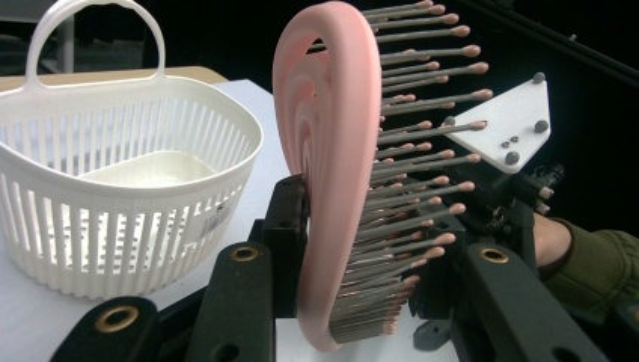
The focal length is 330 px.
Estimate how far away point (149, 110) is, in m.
0.262
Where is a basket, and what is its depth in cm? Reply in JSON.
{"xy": [130, 153], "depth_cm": 26.8}
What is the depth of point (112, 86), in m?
0.221
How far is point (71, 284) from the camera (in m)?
0.191
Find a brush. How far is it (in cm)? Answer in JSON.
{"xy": [348, 144], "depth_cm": 5.7}
